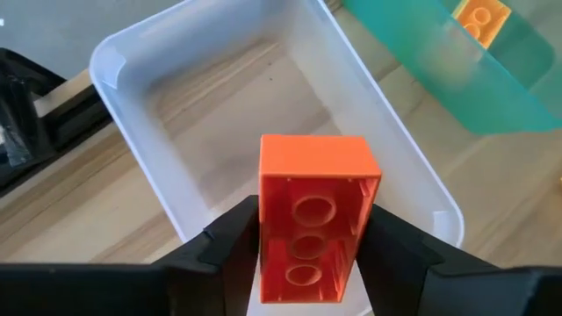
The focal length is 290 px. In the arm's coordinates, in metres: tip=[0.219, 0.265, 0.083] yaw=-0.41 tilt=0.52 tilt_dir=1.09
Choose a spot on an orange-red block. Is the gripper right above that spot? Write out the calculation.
Orange-red block: at (319, 169)
Where the gripper would land: (309, 210)
Gap right in the image: about -0.001 m
Gap up in the image: about 0.010 m
Image right, in the arm's axes = (cos(yaw), sin(yaw)) = (cos(-0.41), sin(-0.41)) = (0.917, -0.399)
Image up, in the arm's axes = (-sin(yaw), cos(yaw)) = (0.399, 0.917)
Move = gap right * image right + gap up * image up = -0.001 * (0.917, -0.399) + 0.010 * (0.399, 0.917) = (0.003, 0.010) m
Target = tip + move = (0.219, 0.265) + (0.003, 0.010) = (0.222, 0.275) m
Length of the move = sqrt(0.003^2 + 0.010^2) = 0.010 m
Lined up (within 0.02 m)? 0.010 < 0.02, so yes
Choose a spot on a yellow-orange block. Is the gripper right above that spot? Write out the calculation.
Yellow-orange block: at (480, 14)
Where the gripper would land: (309, 210)
Gap right in the image: about 0.139 m
Gap up in the image: about 0.141 m
Image right, in the arm's axes = (cos(yaw), sin(yaw)) = (cos(-0.41), sin(-0.41)) = (0.917, -0.399)
Image up, in the arm's axes = (-sin(yaw), cos(yaw)) = (0.399, 0.917)
Move = gap right * image right + gap up * image up = 0.139 * (0.917, -0.399) + 0.141 * (0.399, 0.917) = (0.184, 0.074) m
Target = tip + move = (0.219, 0.265) + (0.184, 0.074) = (0.403, 0.339) m
Length of the move = sqrt(0.184^2 + 0.074^2) = 0.198 m
Lined up (within 0.02 m)? 0.198 >= 0.02, so no
